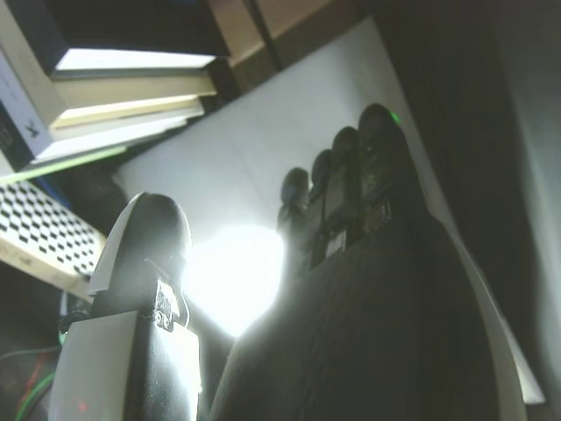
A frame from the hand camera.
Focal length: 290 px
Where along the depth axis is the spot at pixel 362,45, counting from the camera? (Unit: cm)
27.4
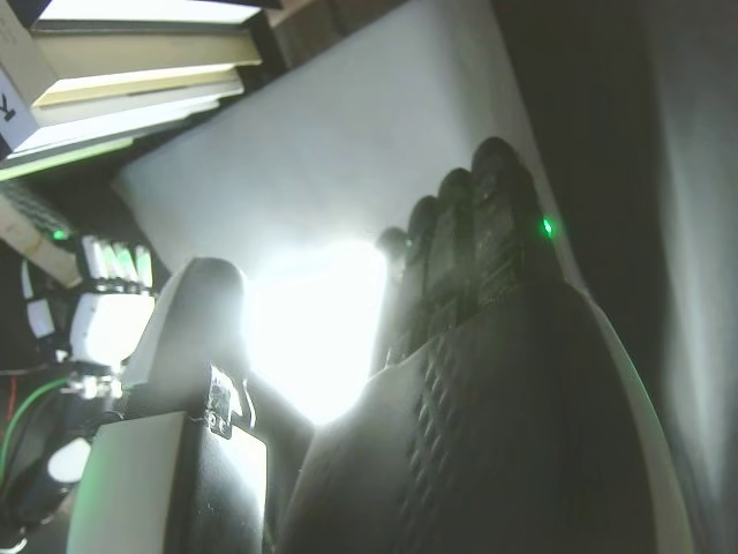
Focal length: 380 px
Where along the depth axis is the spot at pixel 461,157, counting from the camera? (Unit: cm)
28.9
